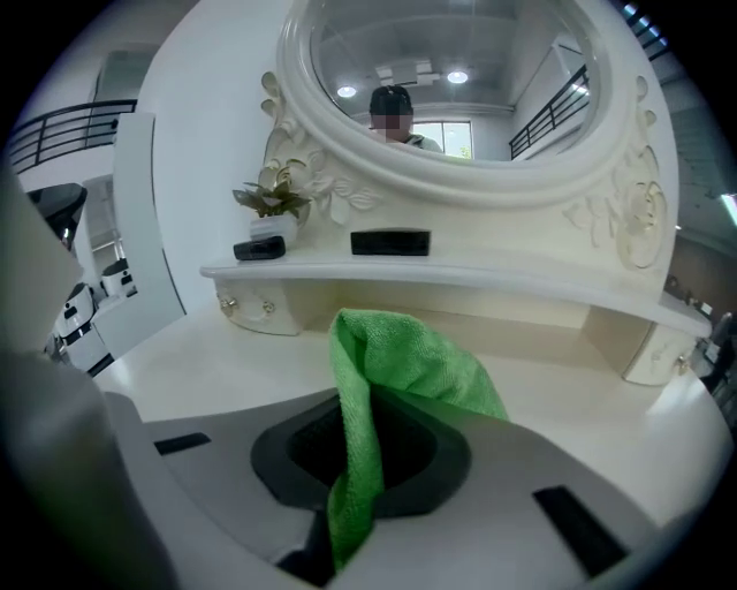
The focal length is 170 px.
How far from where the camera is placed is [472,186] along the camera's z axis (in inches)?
5.89

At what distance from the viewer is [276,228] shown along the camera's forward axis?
0.179m

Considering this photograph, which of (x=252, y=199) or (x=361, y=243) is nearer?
(x=361, y=243)

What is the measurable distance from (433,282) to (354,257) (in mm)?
66

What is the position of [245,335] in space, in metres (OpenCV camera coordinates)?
(-0.164, 0.049, 0.196)

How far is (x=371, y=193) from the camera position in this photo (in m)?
0.199

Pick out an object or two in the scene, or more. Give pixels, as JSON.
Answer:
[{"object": "green cloth", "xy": [420, 362]}, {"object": "ornate oval mirror", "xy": [461, 82]}, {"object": "tabletop", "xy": [207, 357]}]

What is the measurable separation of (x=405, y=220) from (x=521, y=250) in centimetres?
14.4

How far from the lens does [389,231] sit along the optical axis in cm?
12.9

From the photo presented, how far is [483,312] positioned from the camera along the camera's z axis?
8.10 inches

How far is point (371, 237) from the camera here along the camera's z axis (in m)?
0.132

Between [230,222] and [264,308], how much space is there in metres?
0.352

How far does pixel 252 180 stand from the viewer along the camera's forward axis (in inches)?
11.06

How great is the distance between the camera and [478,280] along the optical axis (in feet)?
0.310

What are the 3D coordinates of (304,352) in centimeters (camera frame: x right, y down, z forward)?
(-6.9, 5.6, 17.0)

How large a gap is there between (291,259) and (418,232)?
0.112 m

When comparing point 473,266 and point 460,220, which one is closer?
point 473,266

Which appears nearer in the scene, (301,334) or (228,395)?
(228,395)
